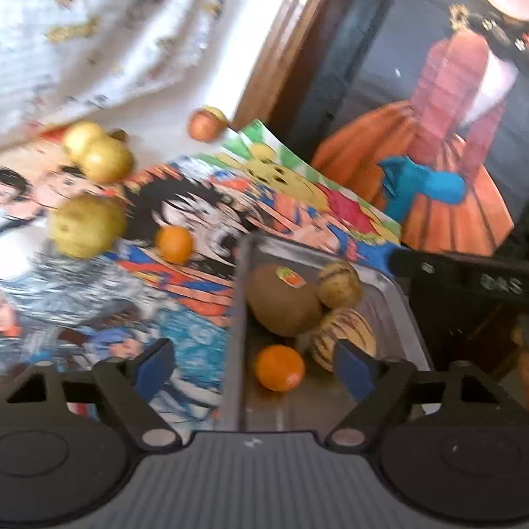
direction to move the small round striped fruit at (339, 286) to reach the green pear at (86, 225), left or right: left
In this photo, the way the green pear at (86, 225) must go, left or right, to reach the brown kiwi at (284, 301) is right.
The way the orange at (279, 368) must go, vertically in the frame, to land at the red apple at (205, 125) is up.
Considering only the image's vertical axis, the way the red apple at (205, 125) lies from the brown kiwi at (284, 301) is up.
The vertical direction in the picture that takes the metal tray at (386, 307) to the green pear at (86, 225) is up.
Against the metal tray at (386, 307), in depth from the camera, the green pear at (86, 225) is closer.
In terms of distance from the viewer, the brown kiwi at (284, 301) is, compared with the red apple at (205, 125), closer.
